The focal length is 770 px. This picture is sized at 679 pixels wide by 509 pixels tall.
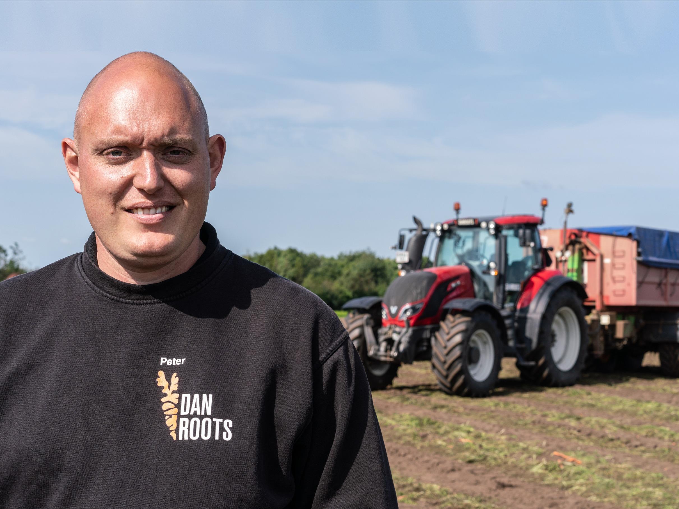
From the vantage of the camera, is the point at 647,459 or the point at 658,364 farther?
the point at 658,364

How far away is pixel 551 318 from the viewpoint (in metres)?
10.7

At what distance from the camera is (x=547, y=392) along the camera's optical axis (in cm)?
1064

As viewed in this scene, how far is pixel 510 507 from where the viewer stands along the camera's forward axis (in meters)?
5.25

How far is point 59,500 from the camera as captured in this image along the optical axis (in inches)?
62.8

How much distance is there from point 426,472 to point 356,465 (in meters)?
4.75

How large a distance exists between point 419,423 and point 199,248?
656cm

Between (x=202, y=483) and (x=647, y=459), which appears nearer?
(x=202, y=483)

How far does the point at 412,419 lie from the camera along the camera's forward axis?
325 inches

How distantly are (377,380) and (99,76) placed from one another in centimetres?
904

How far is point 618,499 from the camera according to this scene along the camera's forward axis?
552cm

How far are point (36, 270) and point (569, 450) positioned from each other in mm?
6137

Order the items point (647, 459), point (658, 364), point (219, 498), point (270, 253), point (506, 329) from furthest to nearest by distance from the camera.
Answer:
point (270, 253) > point (658, 364) > point (506, 329) > point (647, 459) > point (219, 498)

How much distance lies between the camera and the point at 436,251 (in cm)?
1108

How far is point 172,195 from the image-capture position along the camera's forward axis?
1.69 metres

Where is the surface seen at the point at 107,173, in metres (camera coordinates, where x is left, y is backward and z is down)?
(0.50, -1.69, -0.18)

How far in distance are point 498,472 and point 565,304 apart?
536cm

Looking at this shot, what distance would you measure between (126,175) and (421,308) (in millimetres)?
8168

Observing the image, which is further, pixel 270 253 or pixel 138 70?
pixel 270 253

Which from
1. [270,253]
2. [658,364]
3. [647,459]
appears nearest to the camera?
[647,459]

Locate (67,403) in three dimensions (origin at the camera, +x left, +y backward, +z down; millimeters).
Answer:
(574, -1645, 314)

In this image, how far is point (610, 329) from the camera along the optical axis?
41.1 feet

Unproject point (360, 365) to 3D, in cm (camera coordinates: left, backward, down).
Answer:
(-5, -172, 25)
